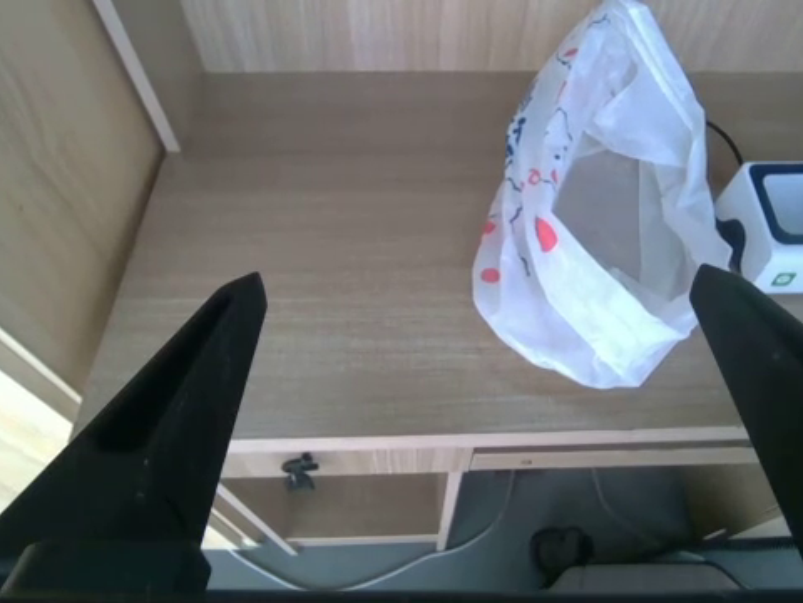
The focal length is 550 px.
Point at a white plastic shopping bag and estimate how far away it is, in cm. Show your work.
Pixel: (601, 218)
Endpoints: (504, 166), (716, 220)
Apparent span = sqrt((716 - 504)^2 + (220 - 166)^2) = 219 px
Physical span ≈ 19.7 cm
Distance from the camera = focal length * physical span / apparent span = 550 * 19.7 / 219 = 49.5 cm
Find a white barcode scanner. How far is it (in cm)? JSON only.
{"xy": [802, 226], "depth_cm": 45.9}
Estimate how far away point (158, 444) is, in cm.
7.9
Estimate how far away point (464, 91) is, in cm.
63.1
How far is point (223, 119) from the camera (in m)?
0.594
